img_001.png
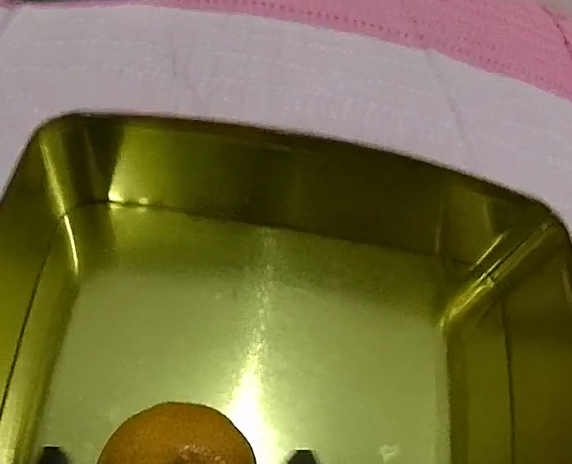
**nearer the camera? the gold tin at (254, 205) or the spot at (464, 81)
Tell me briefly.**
I'd say the gold tin at (254, 205).

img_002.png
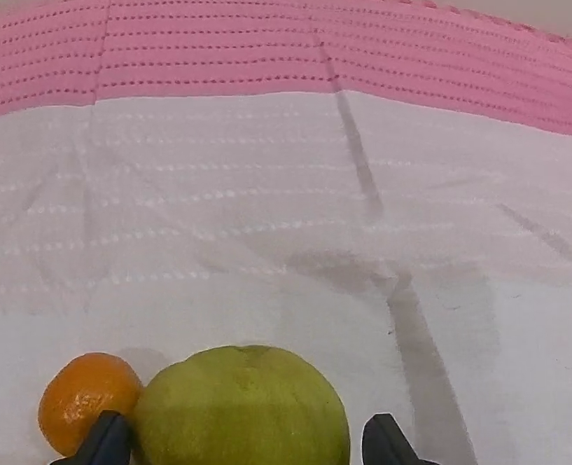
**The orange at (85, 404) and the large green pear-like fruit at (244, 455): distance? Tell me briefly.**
5.7 centimetres or so.

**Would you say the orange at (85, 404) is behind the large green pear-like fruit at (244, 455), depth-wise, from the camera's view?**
yes

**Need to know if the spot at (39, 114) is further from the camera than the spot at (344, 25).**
no

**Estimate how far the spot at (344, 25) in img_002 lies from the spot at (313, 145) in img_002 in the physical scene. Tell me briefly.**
Close to 13.6 centimetres.

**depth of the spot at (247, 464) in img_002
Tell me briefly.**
Roughly 8.9 centimetres.

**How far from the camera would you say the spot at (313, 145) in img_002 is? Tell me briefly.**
Maybe 22.6 centimetres.

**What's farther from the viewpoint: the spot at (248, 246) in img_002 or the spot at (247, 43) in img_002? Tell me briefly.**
The spot at (247, 43) in img_002 is the more distant one.

